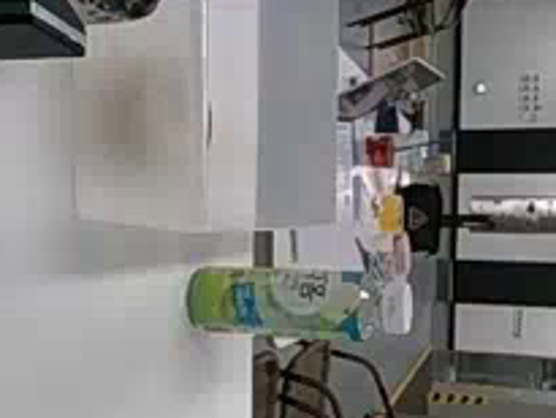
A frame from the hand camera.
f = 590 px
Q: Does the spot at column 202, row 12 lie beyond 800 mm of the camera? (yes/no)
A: No.
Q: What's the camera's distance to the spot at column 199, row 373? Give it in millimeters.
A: 512 mm.
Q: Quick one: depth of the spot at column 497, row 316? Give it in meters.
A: 8.074 m.
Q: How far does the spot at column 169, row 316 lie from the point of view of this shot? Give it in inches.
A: 18.6 in.
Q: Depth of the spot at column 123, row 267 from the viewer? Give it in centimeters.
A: 42.0 cm.
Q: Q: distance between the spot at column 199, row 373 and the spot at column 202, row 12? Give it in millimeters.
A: 307 mm.
